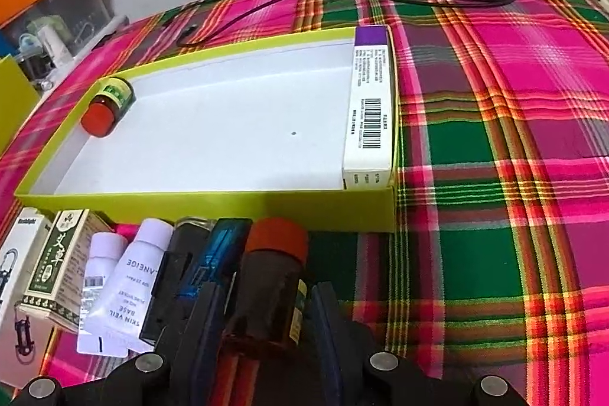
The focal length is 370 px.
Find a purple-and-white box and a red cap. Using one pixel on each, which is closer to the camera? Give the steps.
Purple-and-white box: pixel (371, 105), depth ≈ 17.1 cm
Red cap: pixel (277, 237), depth ≈ 15.1 cm
Depths: 15.1 < 17.1
Closer: red cap
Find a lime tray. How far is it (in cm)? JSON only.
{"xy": [215, 204], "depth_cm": 17.6}
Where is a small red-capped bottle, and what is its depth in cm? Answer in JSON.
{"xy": [106, 108], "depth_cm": 29.5}
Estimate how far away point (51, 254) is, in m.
0.186
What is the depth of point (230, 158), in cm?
23.2
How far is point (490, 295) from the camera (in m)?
0.132
